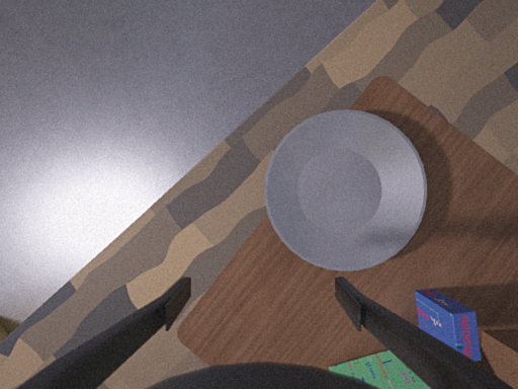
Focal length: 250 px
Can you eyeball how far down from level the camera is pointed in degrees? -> around 88 deg
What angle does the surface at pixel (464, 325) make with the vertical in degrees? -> around 90 deg
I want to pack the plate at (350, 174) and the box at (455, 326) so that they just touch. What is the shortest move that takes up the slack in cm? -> around 5.3 cm
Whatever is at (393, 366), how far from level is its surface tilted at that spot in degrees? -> around 40 deg
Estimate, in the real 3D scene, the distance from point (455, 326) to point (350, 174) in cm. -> around 15.6 cm
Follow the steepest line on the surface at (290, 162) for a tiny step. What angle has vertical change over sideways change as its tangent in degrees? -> around 31 deg
